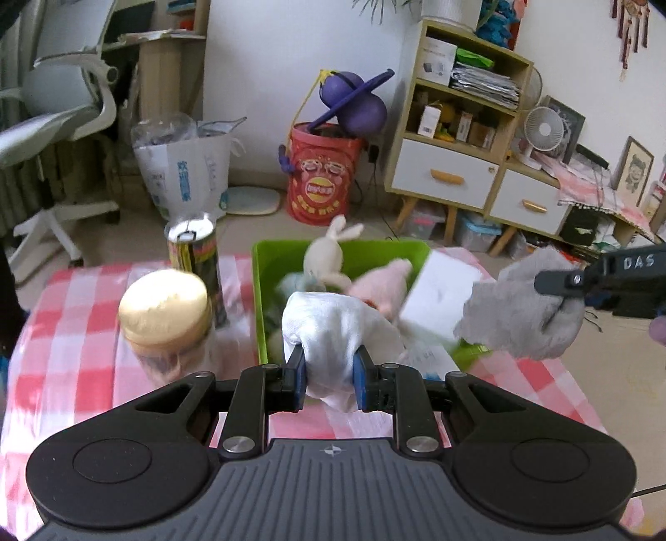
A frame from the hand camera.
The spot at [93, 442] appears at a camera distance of 4.8 centimeters.
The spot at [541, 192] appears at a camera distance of 95.7 centimeters.
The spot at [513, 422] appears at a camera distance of 6.1 centimeters.
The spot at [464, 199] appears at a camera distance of 102.0 centimeters.
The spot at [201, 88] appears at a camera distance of 107.1 centimeters.
